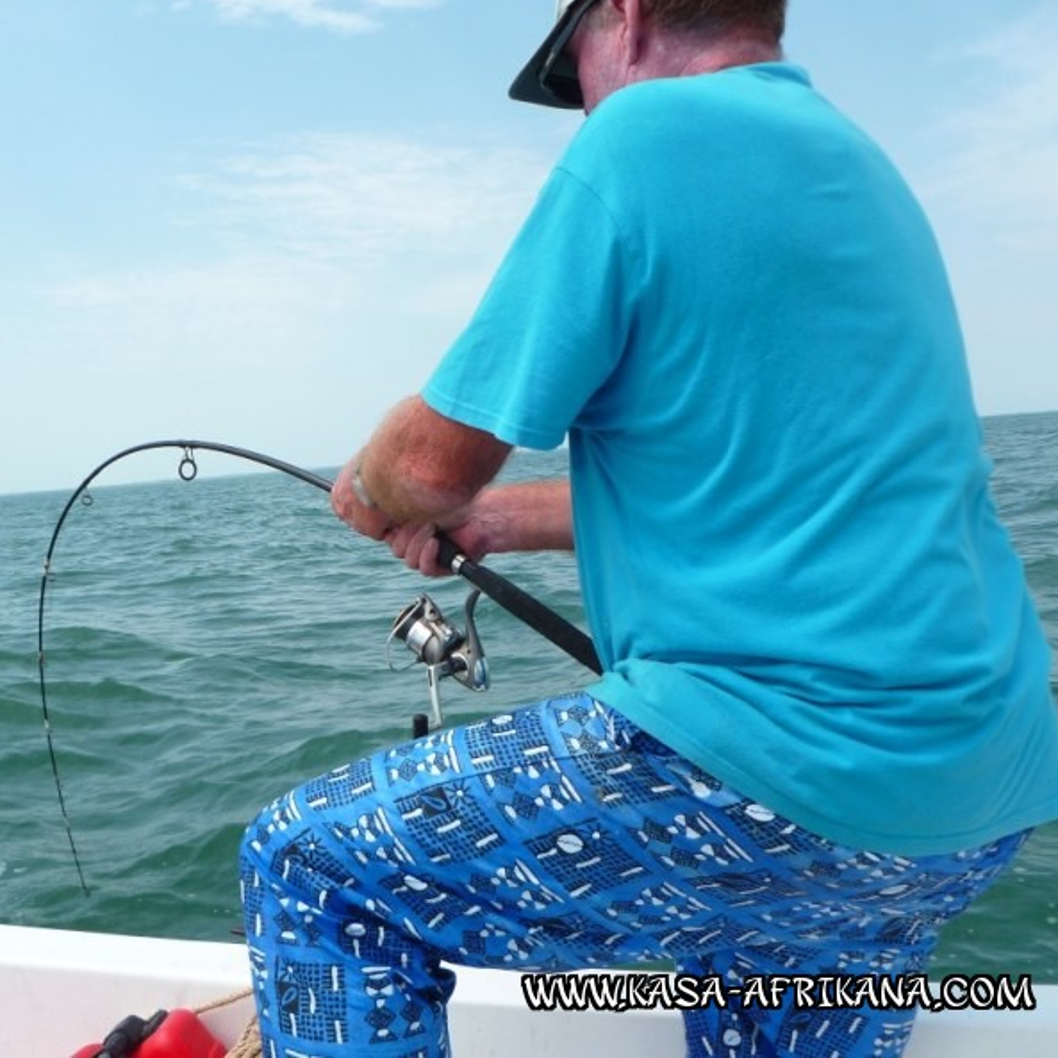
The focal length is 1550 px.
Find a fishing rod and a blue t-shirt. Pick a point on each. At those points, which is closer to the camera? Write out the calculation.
Fishing rod: pixel (409, 621), depth: about 188.0 cm
Blue t-shirt: pixel (771, 466), depth: about 121.1 cm
Depths: 121.1 < 188.0
Closer to the camera: blue t-shirt
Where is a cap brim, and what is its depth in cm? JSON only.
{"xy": [536, 68], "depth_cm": 148.6}
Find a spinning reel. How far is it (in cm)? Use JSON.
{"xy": [439, 652], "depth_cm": 183.0}
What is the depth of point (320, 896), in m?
1.339
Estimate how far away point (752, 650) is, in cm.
122.8
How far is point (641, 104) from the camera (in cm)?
120.3
